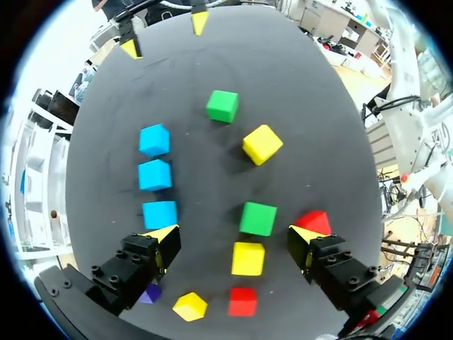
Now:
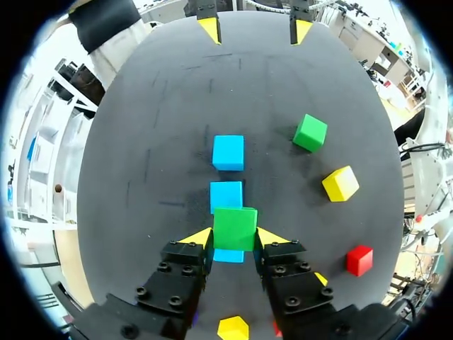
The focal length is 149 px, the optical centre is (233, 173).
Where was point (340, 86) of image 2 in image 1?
[272, 56]
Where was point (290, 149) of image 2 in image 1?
[209, 125]
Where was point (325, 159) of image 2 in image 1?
[244, 125]
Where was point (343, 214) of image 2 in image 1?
[278, 178]
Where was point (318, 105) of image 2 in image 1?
[240, 80]
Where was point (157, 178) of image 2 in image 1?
[114, 174]
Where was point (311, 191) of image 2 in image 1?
[232, 159]
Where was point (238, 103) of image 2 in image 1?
[166, 99]
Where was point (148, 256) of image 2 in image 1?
[116, 239]
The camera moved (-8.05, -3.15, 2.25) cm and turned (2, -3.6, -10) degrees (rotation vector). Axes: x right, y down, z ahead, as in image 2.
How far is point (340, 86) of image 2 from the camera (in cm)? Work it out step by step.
Same point in image 1: (272, 56)
Lens distortion: too large to triangulate
Estimated depth ≈ 19.3 cm
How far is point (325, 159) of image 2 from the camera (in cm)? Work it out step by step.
Same point in image 1: (244, 125)
Lens distortion: too large to triangulate
Estimated depth ≈ 16.7 cm
